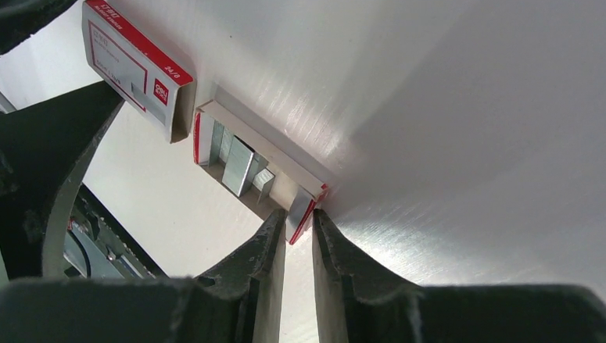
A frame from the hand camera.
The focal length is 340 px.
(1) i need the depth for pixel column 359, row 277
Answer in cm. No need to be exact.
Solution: Approximately 8 cm
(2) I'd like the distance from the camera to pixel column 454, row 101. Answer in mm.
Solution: Approximately 91 mm
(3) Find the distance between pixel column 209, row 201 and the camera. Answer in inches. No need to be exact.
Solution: Approximately 8 in
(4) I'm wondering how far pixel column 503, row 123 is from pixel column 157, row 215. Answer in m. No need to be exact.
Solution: Approximately 0.26 m
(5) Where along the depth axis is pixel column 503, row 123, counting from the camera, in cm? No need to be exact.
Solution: Approximately 9 cm
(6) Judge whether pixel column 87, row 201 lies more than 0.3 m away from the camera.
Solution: Yes
